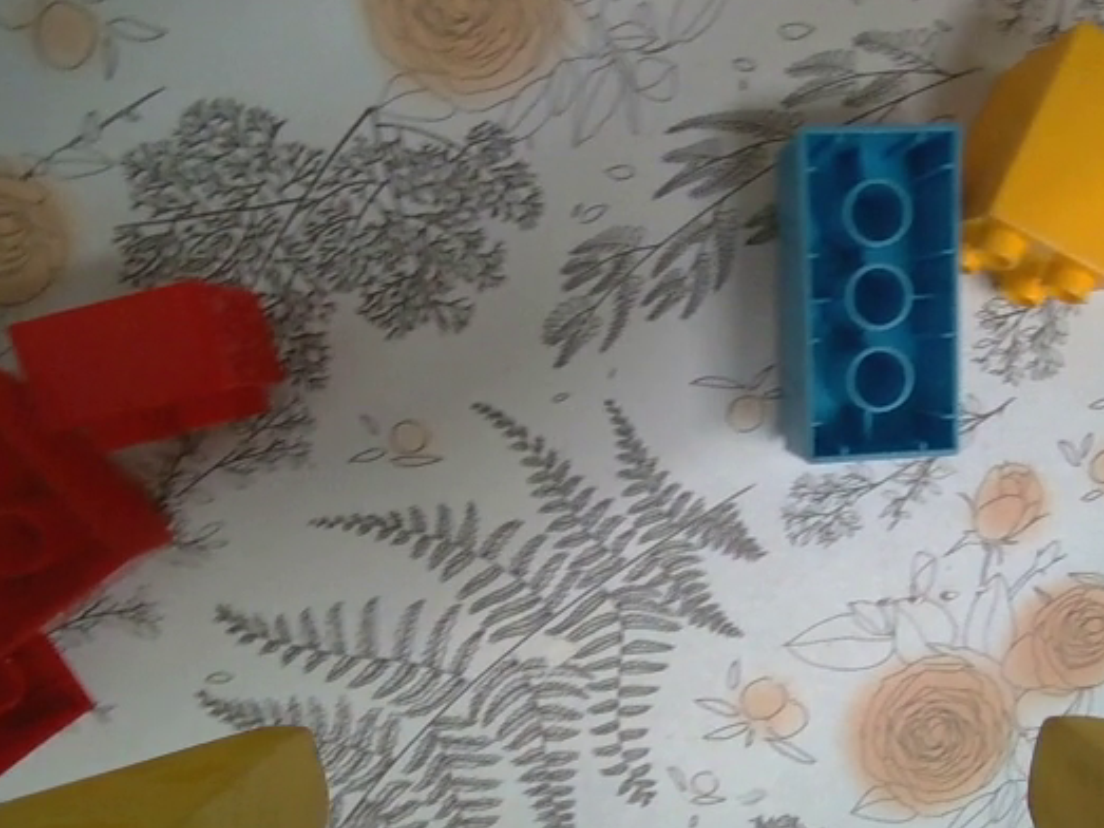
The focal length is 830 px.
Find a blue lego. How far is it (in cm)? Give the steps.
Position in the image: (868, 294)
Edge pixels: (868, 127), (868, 459)
Size in the image = 459 - 127 = 332 px
Actual size ≈ 6.4 cm
Depth = focal length × actual size / size in the image = 830 × 6.4 / 332 = 16.0 cm
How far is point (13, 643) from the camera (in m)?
0.15
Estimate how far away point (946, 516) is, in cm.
19.0
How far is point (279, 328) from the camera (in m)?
0.17
